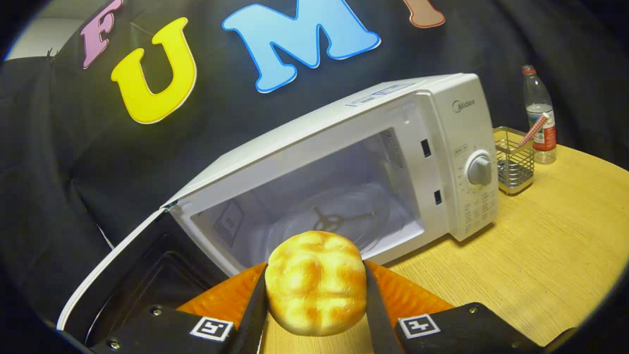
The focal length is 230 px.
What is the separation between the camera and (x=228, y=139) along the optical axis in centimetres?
54.1

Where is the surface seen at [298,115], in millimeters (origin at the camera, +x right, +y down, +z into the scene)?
(-38, -169, 533)

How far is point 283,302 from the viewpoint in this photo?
3.97 inches

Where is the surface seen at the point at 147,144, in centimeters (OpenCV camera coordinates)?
(-46.6, -10.1, 51.3)

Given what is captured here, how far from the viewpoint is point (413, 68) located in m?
0.489

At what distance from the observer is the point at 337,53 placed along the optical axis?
18.84 inches

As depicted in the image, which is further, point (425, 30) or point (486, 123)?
point (425, 30)

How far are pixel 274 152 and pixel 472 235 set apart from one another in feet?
0.983

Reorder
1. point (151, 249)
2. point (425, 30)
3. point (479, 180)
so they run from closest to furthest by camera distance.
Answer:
1. point (151, 249)
2. point (479, 180)
3. point (425, 30)

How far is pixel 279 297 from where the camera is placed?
0.104 metres

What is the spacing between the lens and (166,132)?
1.688 ft

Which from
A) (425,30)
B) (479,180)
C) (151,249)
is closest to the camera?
(151,249)

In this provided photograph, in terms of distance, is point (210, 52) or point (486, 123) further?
point (210, 52)

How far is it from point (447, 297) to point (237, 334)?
0.829ft

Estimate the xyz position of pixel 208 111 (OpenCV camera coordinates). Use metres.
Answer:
(-0.265, -0.188, 0.512)

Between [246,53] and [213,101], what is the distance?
0.523 ft

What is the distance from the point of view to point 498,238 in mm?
236

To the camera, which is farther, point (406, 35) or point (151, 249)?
point (406, 35)

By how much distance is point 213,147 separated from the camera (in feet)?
1.780

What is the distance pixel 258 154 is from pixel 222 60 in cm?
44.8

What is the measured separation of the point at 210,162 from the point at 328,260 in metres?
0.522

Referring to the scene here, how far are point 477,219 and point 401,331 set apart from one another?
25.6 centimetres

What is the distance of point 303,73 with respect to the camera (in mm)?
497
